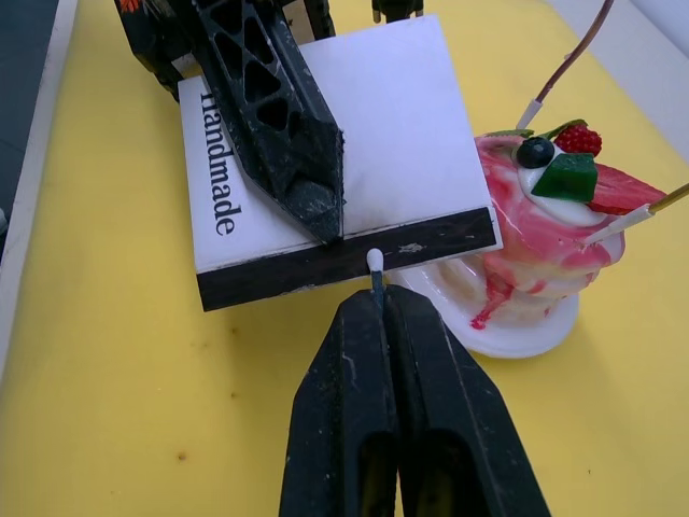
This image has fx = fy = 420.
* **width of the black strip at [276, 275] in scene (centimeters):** 1
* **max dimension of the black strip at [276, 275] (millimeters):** 82
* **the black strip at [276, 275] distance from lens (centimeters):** 11
